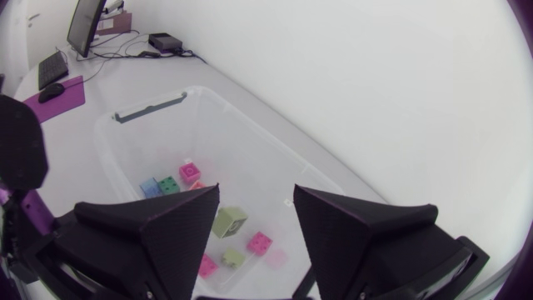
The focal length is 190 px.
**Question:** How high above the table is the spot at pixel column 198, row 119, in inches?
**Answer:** about 5.0 inches

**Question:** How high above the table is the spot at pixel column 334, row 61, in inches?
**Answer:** about 9.9 inches

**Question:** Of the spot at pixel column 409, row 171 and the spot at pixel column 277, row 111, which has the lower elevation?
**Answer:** the spot at pixel column 277, row 111

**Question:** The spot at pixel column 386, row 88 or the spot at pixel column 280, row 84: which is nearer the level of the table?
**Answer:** the spot at pixel column 280, row 84

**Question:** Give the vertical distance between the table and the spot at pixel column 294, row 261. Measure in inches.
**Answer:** about 0.0 inches

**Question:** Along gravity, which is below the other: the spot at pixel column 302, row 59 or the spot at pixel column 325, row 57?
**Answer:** the spot at pixel column 302, row 59

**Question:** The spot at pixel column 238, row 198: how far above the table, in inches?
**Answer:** about 0.9 inches

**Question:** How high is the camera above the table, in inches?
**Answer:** about 12.7 inches

